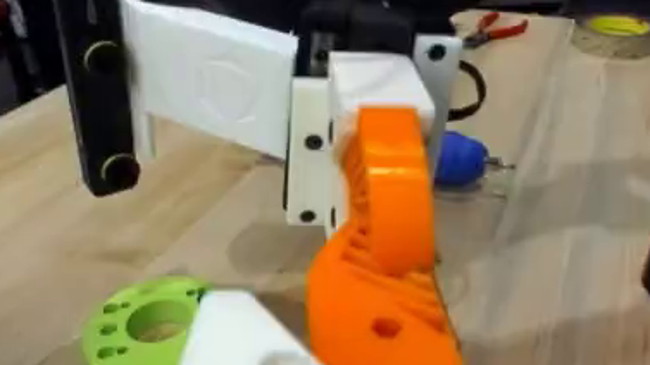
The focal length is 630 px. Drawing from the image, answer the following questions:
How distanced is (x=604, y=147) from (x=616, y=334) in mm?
248

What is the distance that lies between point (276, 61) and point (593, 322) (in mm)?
263

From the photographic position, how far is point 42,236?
0.502m

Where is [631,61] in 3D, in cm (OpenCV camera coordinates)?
(37.3, -14.8, 74.8)

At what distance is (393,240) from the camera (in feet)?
0.589

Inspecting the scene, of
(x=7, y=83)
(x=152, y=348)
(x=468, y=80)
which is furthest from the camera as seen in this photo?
(x=7, y=83)

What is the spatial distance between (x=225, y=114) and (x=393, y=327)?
16.0 cm

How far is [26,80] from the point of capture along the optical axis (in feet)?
8.681

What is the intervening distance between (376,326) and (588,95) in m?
0.585

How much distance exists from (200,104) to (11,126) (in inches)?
18.35

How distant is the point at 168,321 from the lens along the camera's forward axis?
1.323 ft

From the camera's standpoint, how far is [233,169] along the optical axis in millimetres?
576

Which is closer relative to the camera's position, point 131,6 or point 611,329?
point 131,6

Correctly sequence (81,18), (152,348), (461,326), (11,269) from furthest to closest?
(11,269)
(461,326)
(152,348)
(81,18)

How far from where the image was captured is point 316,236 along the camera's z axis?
480 millimetres

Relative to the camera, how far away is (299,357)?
0.447 feet

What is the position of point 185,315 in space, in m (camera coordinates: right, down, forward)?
(-0.087, 0.084, 0.398)

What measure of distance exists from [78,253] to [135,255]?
0.145ft

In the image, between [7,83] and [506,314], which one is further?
[7,83]

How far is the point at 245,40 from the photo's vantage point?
277mm

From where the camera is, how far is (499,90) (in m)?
0.695

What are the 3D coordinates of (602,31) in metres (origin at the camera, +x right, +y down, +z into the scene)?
(0.345, -0.187, 0.766)

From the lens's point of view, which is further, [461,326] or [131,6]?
[461,326]
